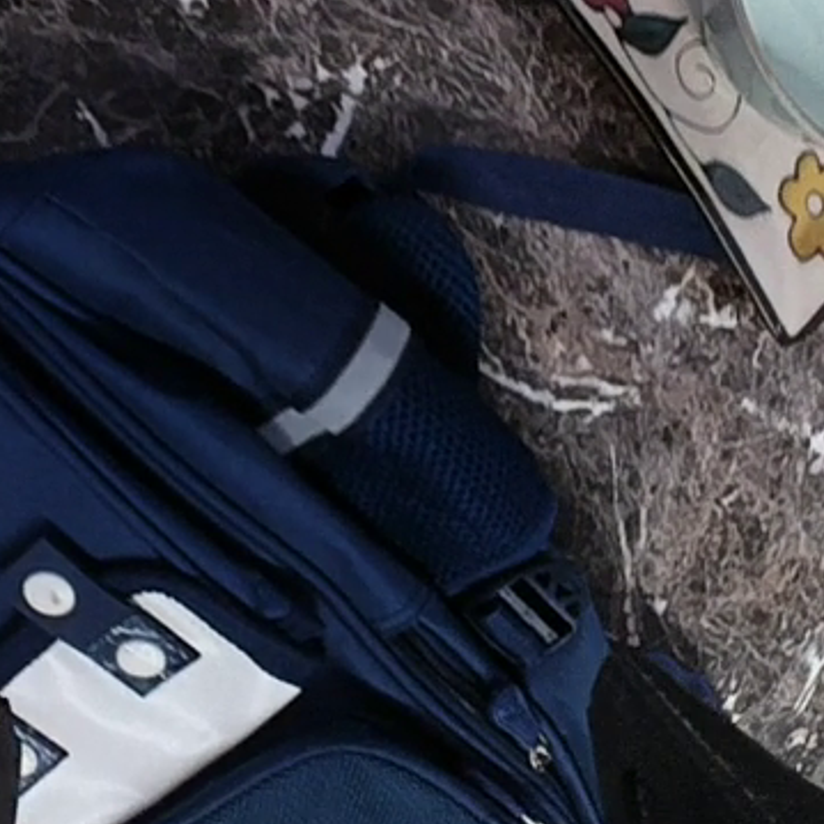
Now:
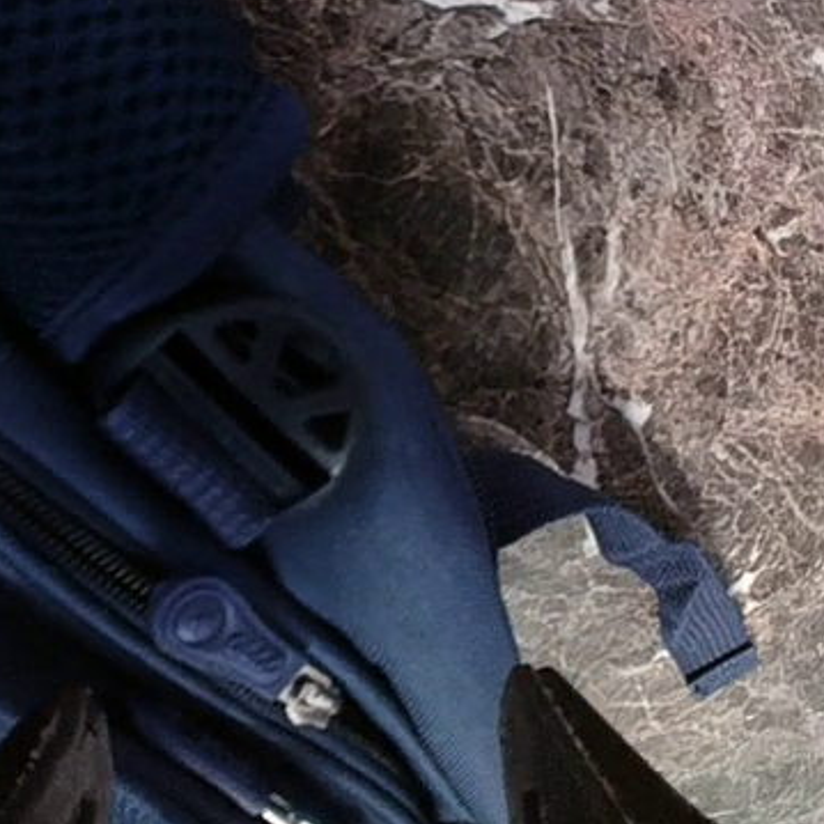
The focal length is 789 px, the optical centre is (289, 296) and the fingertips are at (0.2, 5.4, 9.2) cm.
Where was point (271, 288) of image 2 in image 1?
[550, 559]
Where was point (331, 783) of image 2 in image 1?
[544, 810]
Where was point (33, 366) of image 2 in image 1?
[442, 600]
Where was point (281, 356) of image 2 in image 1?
[554, 585]
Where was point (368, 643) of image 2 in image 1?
[567, 719]
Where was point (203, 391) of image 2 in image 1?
[524, 603]
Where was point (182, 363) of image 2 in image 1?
[518, 592]
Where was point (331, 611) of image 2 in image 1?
[553, 704]
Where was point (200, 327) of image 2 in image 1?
[529, 575]
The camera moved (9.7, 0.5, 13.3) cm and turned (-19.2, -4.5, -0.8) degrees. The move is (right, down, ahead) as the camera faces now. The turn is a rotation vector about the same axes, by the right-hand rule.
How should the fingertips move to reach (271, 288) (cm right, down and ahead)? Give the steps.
Match in image 1: (550, 559)
Lens distortion: too large to triangulate
Estimated depth ≈ 9.2 cm
Right of the camera = (x − centre x) × depth / focal length = (271 − 289) × 9.2 / 789 = -0.2 cm
Down from the camera = (y − centre y) × depth / focal length = (288 − 296) × 9.2 / 789 = -0.1 cm
From the fingertips = (right, down, depth) − fingertips = (-0.2, -0.1, 9.2) − (0.2, 5.4, 9.2) = (-0.4, -5.5, 0.0) cm
Would the fingertips close on that exact spot? no
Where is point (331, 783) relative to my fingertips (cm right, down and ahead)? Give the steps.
Match in image 1: (544, 810)
Lens distortion: too large to triangulate
Estimated depth ≈ 12.5 cm
Right of the camera ≈ 0.8 cm
Down from the camera ≈ 8.9 cm
From the fingertips = (right, down, depth) − fingertips = (0.8, 8.9, 12.5) − (0.2, 5.4, 9.2) = (0.6, 3.5, 3.3) cm
Would the fingertips close on that exact spot? no
